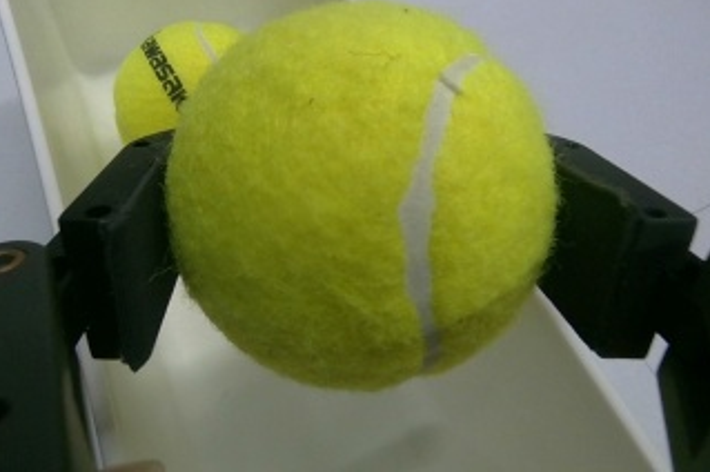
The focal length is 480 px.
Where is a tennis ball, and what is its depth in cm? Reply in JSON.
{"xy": [361, 192], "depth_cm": 5.4}
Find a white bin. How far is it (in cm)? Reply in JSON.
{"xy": [524, 410], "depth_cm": 12.7}
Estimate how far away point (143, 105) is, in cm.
16.5
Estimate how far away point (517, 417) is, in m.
0.13
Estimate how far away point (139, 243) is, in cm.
7.9
